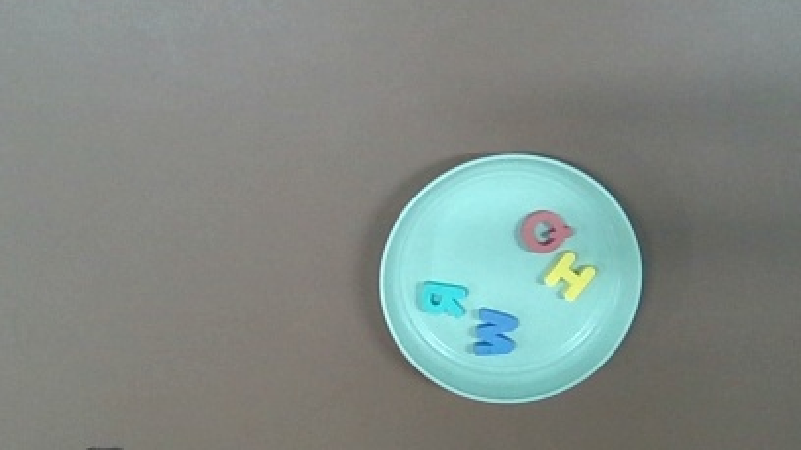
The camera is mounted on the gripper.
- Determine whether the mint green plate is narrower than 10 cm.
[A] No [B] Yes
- [A]
